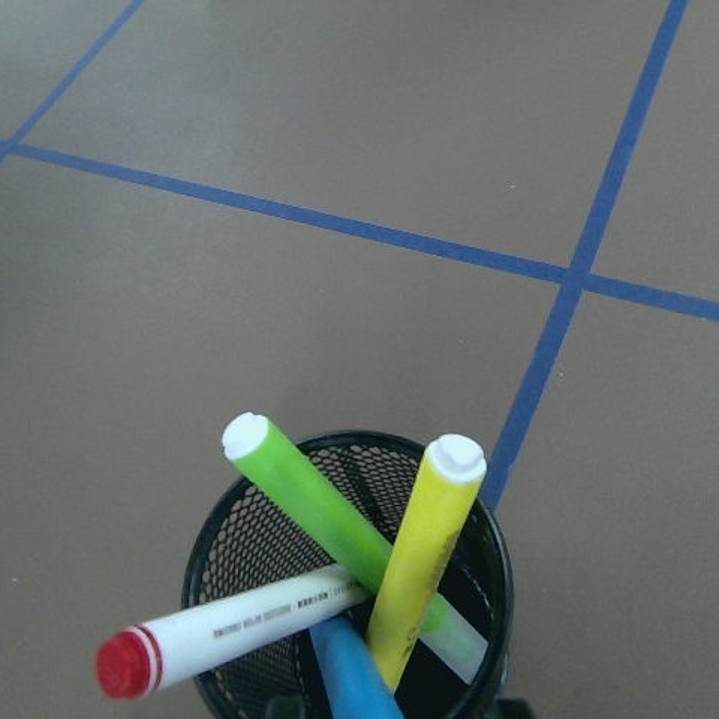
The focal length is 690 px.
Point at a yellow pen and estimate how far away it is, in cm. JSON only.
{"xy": [420, 562], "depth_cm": 17.2}
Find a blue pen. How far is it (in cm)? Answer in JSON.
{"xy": [354, 677], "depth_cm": 17.0}
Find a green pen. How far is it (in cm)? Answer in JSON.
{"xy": [322, 502], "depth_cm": 18.2}
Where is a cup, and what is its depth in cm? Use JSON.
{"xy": [232, 556], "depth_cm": 22.5}
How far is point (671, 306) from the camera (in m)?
0.310
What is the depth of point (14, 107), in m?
0.518
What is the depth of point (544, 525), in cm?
27.5
